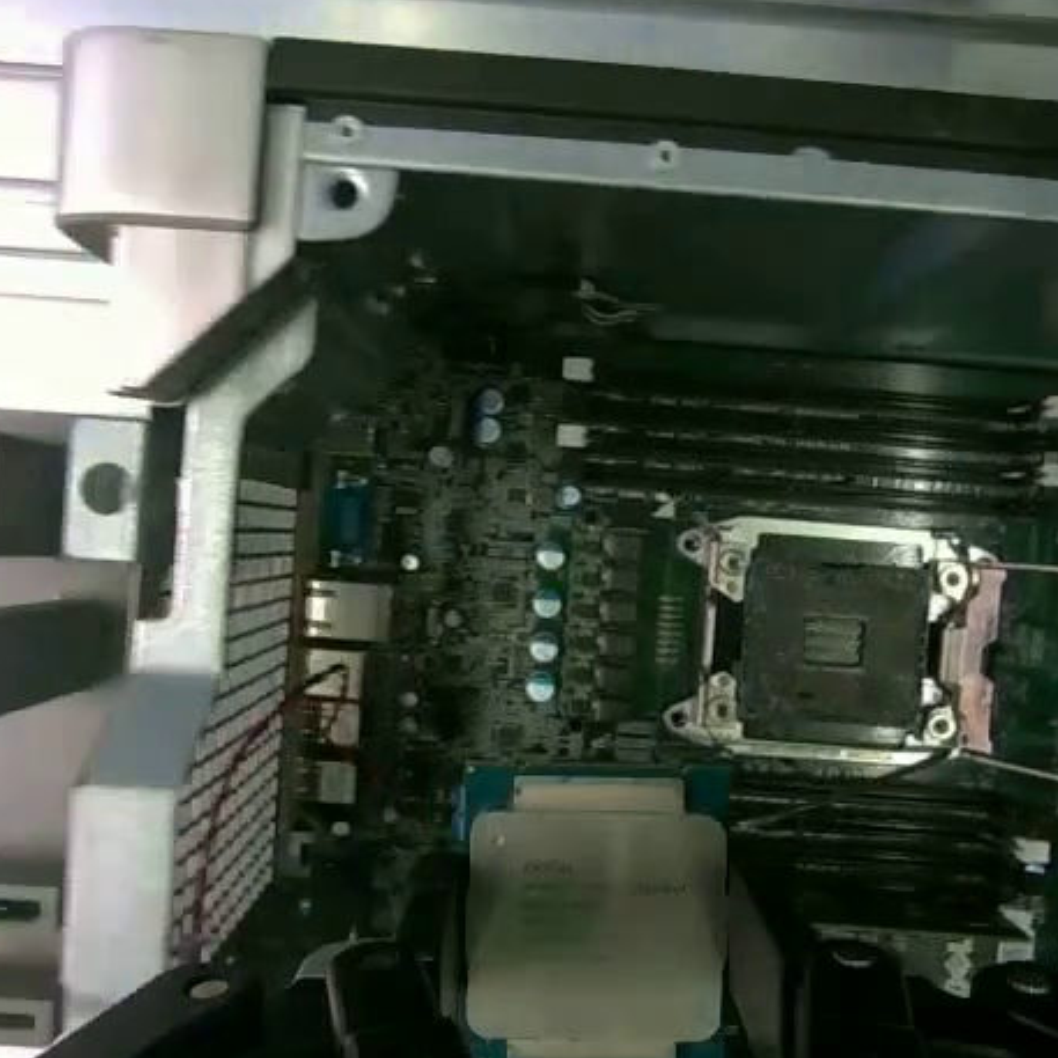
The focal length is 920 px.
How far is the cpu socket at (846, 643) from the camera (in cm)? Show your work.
Actual size: about 8.8 cm
Edge pixels: (705, 633), (980, 653)
Apparent size = sqrt((980 - 705)^2 + (653 - 633)^2) = 276 px
Depth = focal length * actual size / apparent size = 920 * 8.8 / 276 = 29.3 cm
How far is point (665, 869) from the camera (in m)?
0.152
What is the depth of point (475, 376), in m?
0.296
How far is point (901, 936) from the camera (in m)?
0.292
